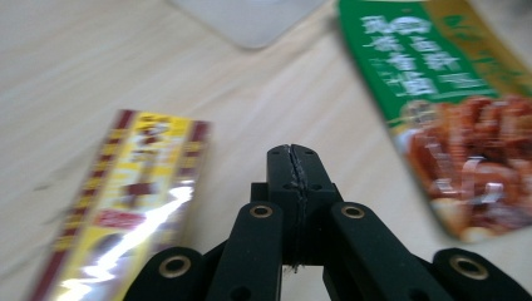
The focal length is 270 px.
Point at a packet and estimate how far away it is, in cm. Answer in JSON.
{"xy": [124, 222], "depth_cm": 13.6}
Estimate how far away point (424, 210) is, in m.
0.18
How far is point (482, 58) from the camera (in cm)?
24.4
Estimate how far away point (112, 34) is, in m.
0.24
